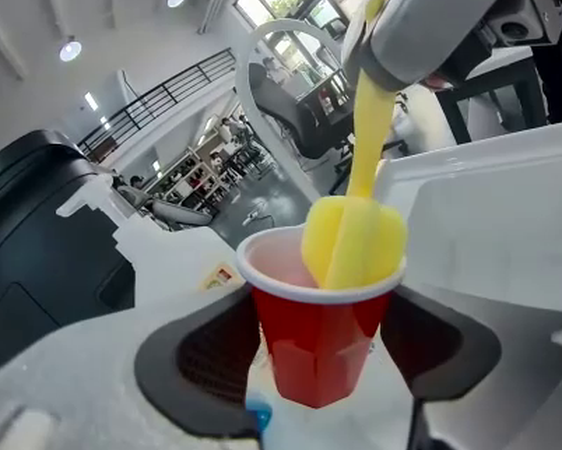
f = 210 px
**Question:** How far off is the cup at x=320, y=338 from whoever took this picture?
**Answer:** 3.4 inches

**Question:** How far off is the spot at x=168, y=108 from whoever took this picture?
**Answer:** 181.5 inches

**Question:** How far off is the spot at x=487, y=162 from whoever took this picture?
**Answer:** 9.3 inches

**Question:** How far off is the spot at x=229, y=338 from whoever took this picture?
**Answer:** 3.4 inches

